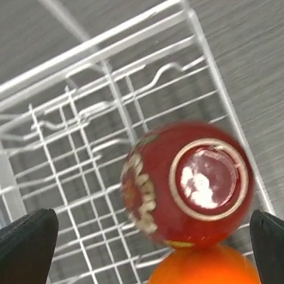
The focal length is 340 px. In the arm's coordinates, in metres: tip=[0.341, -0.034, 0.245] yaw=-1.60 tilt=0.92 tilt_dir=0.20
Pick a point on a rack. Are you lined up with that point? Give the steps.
Rack: at (74, 163)
Where the gripper would land if lowered straight down: (191, 200)
Error right in the picture ~ -0.153 m
Error up in the picture ~ 0.033 m
Picture right, in the arm's axes = (cos(yaw), sin(yaw)) = (cos(-1.60), sin(-1.60)) = (-0.029, -1.000)
Picture up, in the arm's axes = (-sin(yaw), cos(yaw)) = (1.000, -0.029)
Move = error right * picture right + error up * picture up = -0.153 * (-0.029, -1.000) + 0.033 * (1.000, -0.029) = (0.037, 0.152) m
Target = tip + move = (0.341, -0.034) + (0.037, 0.152) = (0.378, 0.118) m
Length of the move = sqrt(0.037**2 + 0.152**2) = 0.156 m
Lined up (within 0.02 m)? 0.156 >= 0.02, so no
